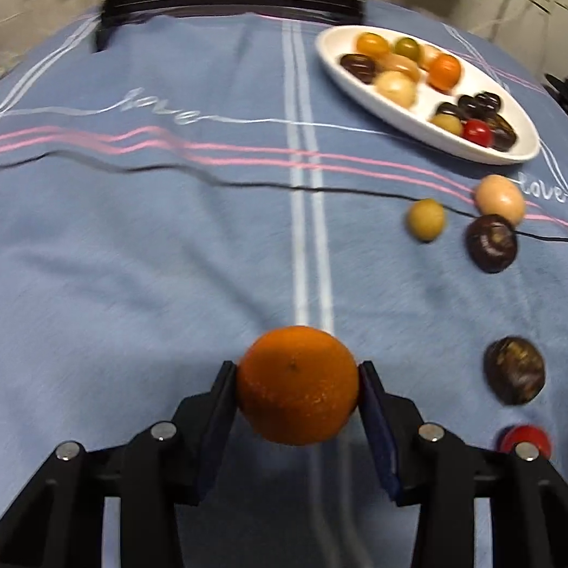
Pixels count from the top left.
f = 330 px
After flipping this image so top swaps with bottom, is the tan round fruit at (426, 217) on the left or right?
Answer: right
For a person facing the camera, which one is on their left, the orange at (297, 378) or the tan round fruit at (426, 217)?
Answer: the tan round fruit
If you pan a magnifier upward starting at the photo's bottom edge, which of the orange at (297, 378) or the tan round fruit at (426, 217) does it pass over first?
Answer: the orange
